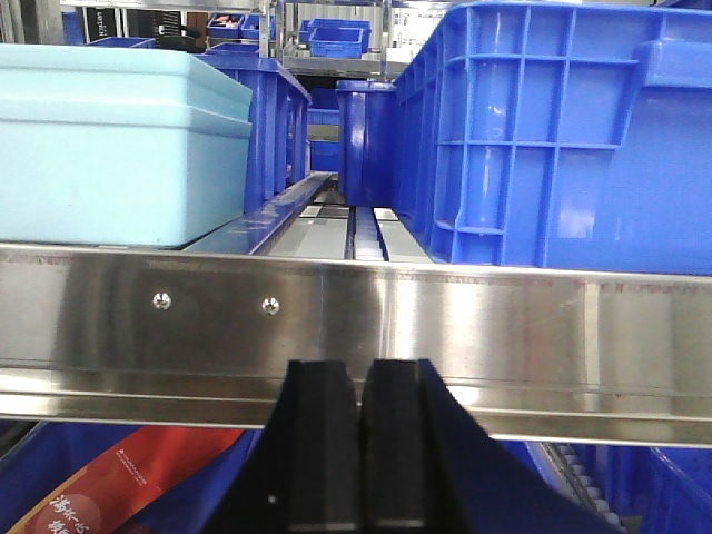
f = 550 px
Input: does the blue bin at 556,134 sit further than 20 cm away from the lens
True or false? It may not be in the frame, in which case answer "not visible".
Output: true
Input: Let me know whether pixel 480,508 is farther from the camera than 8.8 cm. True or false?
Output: false
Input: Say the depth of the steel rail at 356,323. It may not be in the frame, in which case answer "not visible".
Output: The depth at the steel rail at 356,323 is 28.6 cm.
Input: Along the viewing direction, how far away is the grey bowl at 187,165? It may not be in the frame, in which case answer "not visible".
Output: not visible
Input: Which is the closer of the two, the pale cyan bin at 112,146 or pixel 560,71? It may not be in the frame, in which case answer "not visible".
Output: Of pixel 560,71 and the pale cyan bin at 112,146, the one nearer the lens is pixel 560,71.
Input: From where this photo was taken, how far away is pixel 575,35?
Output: Pixel 575,35 sits 31.8 cm from the camera.
